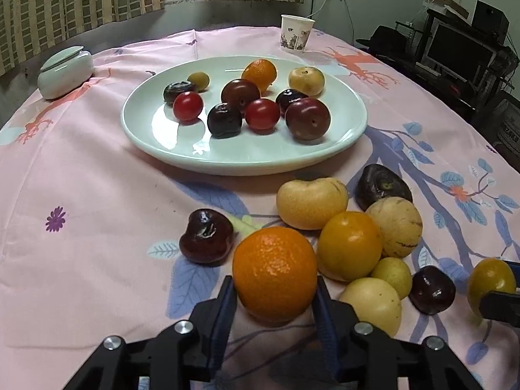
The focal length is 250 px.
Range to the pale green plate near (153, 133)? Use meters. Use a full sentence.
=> The camera sees the pale green plate near (153, 133) at a depth of 0.20 m.
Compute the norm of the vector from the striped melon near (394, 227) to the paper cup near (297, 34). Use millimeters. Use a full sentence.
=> The direct distance between the striped melon near (394, 227) and the paper cup near (297, 34) works out to 470 mm.
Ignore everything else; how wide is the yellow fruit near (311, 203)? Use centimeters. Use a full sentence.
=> Measured across, the yellow fruit near (311, 203) comes to 3 cm.
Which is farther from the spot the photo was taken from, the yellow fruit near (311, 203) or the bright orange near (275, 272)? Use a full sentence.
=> Between the bright orange near (275, 272) and the yellow fruit near (311, 203), the one that lies farther from the camera is the yellow fruit.
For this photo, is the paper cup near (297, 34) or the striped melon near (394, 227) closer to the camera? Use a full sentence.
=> For the paper cup near (297, 34) versus the striped melon near (394, 227), closer to the camera is the striped melon.
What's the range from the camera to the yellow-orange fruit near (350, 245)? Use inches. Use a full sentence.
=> Along the camera's viewing axis, the yellow-orange fruit near (350, 245) is 5 in out.
